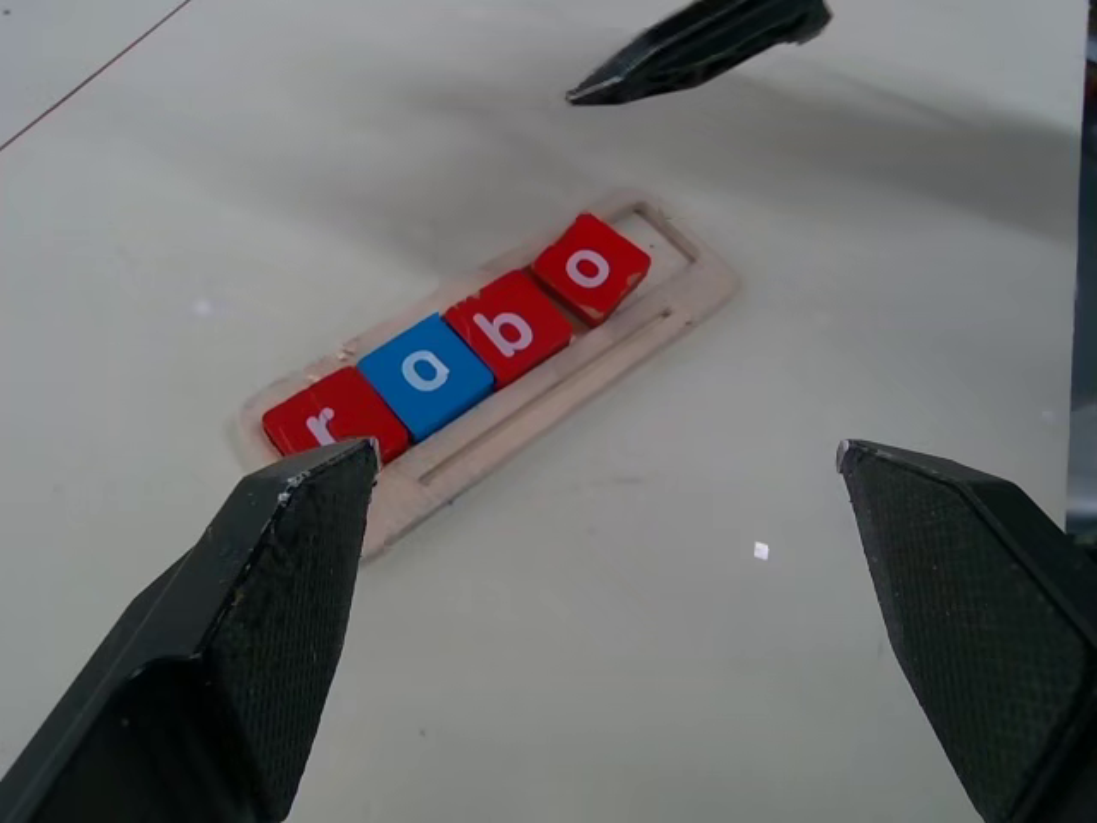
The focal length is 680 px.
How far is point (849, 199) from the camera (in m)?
0.259
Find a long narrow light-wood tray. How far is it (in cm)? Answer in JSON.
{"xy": [688, 283], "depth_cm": 22.9}
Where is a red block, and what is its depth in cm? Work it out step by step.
Pixel: (508, 321)
Edge pixels: (473, 350), (549, 299)
Apparent size = sqrt((549 - 473)^2 + (350 - 299)^2) = 92 px
True size: about 2.9 cm
Distance = focal length * true size / apparent size = 680 * 2.9 / 92 = 21.4 cm
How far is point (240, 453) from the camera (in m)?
0.179
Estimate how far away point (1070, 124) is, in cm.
30.6
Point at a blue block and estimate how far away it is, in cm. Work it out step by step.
Pixel: (429, 376)
Edge pixels: (388, 404), (467, 344)
Apparent size = sqrt((467 - 388)^2 + (404 - 344)^2) = 99 px
True size: about 2.9 cm
Distance = focal length * true size / apparent size = 680 * 2.9 / 99 = 19.9 cm
